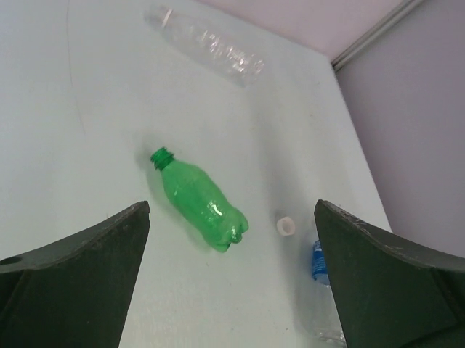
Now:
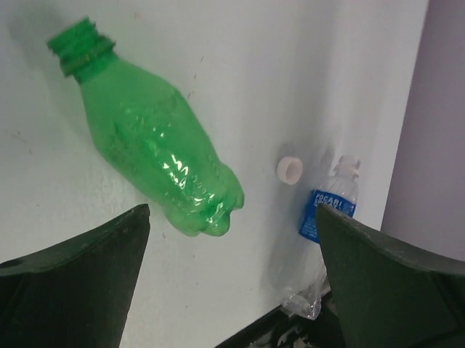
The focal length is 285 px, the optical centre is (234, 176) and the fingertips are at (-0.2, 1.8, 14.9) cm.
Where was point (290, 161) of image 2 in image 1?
[283, 219]
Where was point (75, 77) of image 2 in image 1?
[159, 169]
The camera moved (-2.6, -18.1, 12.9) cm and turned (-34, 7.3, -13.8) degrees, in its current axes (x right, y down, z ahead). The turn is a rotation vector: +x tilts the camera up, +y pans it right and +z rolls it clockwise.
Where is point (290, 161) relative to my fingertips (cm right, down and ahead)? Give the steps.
Same point in image 1: (283, 219)
Lens distortion: small
Without the rotation = (283, 219) rotated by (34, -7.3, 13.8) degrees = (257, 50)
Shift in y = 50 - 161 = -111 px
Pixels from centre = 50 - 176 = -126 px
Depth = (focal length * move down - pixels from centre * move ahead) / shift = (285 * (-18.1) - (-126) * 12.9) / (-111) = (-5158.5 - (-1625.4)) / (-111) = -3533.1 / (-111) = 31.8 cm
Right of the camera = (x - centre x) * depth / focal length = (290 - 234) * 31.8 / 285 = 6.2 cm
Down from the camera = (y - centre y) * depth / focal length = (161 - 176) * 31.8 / 285 = -1.7 cm
From the fingertips = (right, down, depth) - fingertips = (6.2, -1.7, 31.8) - (-0.2, 1.8, 14.9) = (6.4, -3.5, 16.9) cm
Between the fingers? no
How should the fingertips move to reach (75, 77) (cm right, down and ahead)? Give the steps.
Same point in image 1: (159, 169)
Lens distortion: small
Without the rotation = (159, 169) rotated by (34, -7.3, 13.8) degrees = (123, -63)
Shift in y = -63 - 77 = -140 px
Pixels from centre = -63 - 176 = -239 px
Depth = (focal length * move down - pixels from centre * move ahead) / shift = (285 * (-18.1) - (-239) * 12.9) / (-140) = (-5158.5 - (-3083.1)) / (-140) = -2075.4 / (-140) = 14.8 cm
Right of the camera = (x - centre x) * depth / focal length = (75 - 234) * 14.8 / 285 = -8.3 cm
Down from the camera = (y - centre y) * depth / focal length = (77 - 176) * 14.8 / 285 = -5.1 cm
From the fingertips = (right, down, depth) - fingertips = (-8.3, -5.1, 14.8) - (-0.2, 1.8, 14.9) = (-8.1, -6.9, -0.1) cm
Between the fingers? no
